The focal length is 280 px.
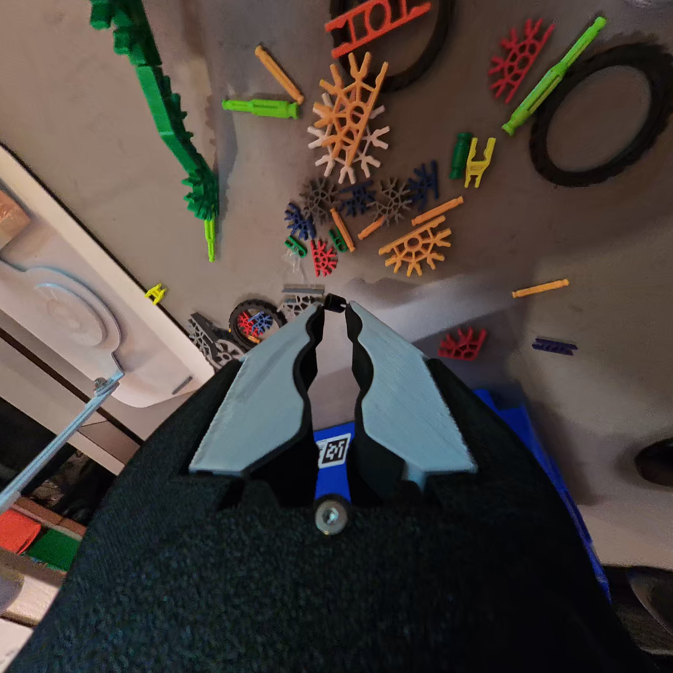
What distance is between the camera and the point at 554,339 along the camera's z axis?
173 millimetres

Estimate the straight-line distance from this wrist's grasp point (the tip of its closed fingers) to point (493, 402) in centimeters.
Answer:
13.3

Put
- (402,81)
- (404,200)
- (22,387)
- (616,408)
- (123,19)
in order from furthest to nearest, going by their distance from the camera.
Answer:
(22,387)
(616,408)
(404,200)
(402,81)
(123,19)

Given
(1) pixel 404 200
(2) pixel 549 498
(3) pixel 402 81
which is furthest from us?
(1) pixel 404 200

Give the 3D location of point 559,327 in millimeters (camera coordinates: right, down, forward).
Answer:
(133, -5, 168)

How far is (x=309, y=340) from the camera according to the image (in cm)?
10.5

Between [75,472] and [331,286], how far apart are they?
9.130 ft

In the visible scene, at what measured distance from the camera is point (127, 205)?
0.181 metres

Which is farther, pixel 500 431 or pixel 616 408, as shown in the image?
pixel 616 408

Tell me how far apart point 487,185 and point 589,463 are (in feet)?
0.788

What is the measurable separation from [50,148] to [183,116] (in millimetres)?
113

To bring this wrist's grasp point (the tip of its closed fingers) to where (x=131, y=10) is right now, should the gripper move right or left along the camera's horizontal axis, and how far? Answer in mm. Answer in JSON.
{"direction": "left", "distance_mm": 68}

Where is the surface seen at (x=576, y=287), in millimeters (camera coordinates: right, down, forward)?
(130, -26, 153)

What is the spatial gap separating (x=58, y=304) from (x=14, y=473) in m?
1.213

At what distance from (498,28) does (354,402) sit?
0.746ft

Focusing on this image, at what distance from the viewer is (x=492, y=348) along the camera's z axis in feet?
0.613

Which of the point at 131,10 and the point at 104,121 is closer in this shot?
the point at 131,10

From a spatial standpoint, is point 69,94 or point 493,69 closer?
point 493,69

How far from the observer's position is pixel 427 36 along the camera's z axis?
0.362 feet

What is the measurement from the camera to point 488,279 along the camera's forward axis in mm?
161

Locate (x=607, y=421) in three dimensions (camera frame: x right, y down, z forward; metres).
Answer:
(0.193, 0.061, 0.201)

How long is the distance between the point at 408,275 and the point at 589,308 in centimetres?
10.2

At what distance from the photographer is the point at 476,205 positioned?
14.1 cm

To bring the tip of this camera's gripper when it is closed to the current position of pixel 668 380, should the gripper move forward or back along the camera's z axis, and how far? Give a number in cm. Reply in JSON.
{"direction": "forward", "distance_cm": 2.1}

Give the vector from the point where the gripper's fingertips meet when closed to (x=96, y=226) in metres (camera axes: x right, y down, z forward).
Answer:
(-0.166, -0.060, 0.044)

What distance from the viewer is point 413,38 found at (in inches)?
4.39

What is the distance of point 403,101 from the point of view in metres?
0.123
